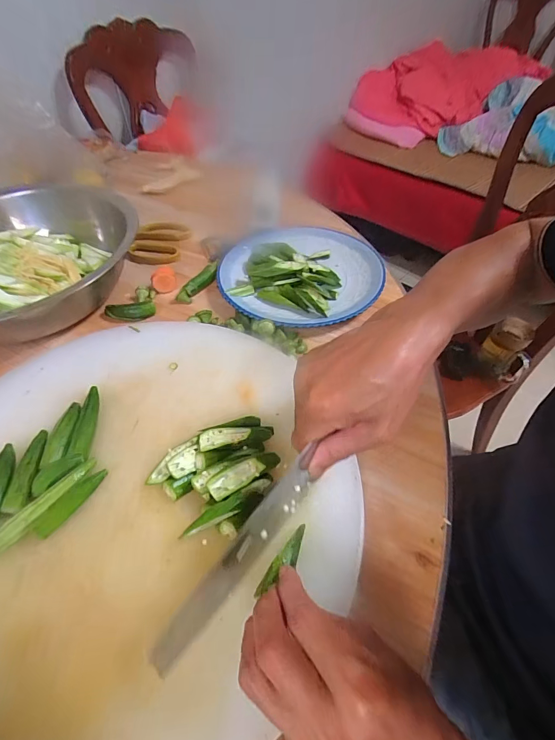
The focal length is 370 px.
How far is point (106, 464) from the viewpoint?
1.129 ft

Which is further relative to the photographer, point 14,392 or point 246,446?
point 14,392

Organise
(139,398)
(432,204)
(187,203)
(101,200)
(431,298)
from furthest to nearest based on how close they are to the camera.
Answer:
(432,204) > (187,203) > (101,200) > (139,398) > (431,298)

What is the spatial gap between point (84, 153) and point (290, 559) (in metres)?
0.715

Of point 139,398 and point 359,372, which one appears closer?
point 359,372

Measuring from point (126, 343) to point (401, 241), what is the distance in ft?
4.874

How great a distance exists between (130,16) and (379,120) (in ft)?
3.379

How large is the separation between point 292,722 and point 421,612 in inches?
5.77

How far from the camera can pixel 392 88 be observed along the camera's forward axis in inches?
66.73

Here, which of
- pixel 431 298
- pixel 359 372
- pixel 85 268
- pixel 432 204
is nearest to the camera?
pixel 359 372

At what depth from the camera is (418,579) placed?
1.020 feet

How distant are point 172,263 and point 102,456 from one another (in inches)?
14.24

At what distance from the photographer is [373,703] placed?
189 millimetres

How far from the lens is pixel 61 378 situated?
0.406m

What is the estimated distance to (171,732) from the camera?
0.755 feet

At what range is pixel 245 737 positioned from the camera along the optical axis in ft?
0.754

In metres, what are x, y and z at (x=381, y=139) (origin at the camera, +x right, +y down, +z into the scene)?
(0.440, -0.973, 1.562)

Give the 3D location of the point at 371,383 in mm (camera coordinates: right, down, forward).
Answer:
(64, 9, 250)

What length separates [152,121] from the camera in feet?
3.441

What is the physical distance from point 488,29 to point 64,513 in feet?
8.169

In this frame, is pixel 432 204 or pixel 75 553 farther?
pixel 432 204

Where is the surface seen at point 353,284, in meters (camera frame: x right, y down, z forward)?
(0.110, -0.124, 0.536)

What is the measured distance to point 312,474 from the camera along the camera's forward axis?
0.286 metres
